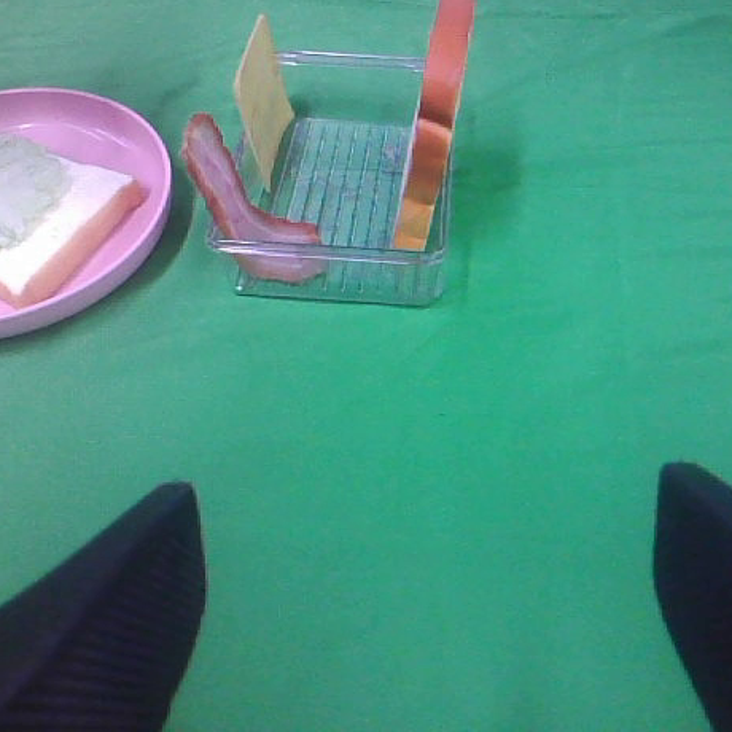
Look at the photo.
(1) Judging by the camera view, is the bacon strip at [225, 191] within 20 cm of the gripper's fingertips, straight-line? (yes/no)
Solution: No
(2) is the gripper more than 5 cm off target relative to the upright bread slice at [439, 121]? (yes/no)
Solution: No
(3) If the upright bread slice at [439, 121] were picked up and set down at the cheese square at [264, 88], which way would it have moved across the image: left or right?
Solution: Left
